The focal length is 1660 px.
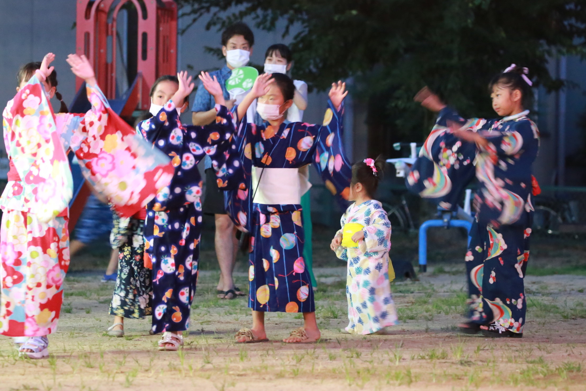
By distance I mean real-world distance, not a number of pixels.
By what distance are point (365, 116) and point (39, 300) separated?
25.0 metres

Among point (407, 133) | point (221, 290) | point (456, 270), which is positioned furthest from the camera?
point (407, 133)

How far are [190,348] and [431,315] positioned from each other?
3053 mm

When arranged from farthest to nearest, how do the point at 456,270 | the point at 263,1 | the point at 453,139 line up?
the point at 263,1 → the point at 456,270 → the point at 453,139

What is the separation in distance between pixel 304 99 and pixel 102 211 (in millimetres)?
1851

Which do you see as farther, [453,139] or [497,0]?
[497,0]

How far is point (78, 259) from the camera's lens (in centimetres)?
2077

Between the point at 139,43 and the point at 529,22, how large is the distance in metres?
5.99

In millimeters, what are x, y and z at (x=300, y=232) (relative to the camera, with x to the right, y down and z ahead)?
(41, 217, 9605)

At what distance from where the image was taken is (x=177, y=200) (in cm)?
918

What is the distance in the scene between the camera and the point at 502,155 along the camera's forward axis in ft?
32.7

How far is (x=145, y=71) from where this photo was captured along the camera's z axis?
62.3ft

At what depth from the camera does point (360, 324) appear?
1010 centimetres

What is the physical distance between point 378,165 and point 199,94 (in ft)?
7.97

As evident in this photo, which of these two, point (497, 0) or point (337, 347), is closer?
point (337, 347)

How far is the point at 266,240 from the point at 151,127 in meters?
0.94

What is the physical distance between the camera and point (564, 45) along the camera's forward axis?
2213cm

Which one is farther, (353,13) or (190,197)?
(353,13)

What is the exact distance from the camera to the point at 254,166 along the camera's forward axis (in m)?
9.71

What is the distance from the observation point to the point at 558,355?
8651 millimetres

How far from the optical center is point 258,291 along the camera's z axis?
9458 mm

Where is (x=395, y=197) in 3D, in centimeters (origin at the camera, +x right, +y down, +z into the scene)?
(189, 4, 3048)

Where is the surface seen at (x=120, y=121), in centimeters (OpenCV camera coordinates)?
(-96, -41, 919)
